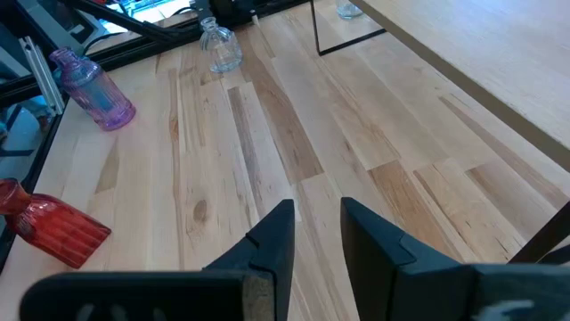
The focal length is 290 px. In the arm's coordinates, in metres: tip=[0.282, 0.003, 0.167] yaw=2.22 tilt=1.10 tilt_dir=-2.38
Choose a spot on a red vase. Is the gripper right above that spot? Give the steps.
Red vase: at (52, 226)
Spot straight below the gripper: below the image
Offset right in the image ≈ -0.288 m
Offset up in the image ≈ 0.088 m
Image right, in the arm's axes = (cos(yaw), sin(yaw)) = (cos(2.22), sin(2.22)) = (-0.605, 0.797)
Image up, in the arm's axes = (-sin(yaw), cos(yaw)) = (-0.797, -0.605)
Move = offset right * image right + offset up * image up = -0.288 * (-0.605, 0.797) + 0.088 * (-0.797, -0.605) = (0.104, -0.283) m
New position = tip + move = (0.282, 0.003) + (0.104, -0.283) = (0.386, -0.280) m
Distance to move = sqrt(0.104^2 + (-0.283)^2) = 0.302 m
Lined up (within 0.02 m)? 0.302 >= 0.02, so no
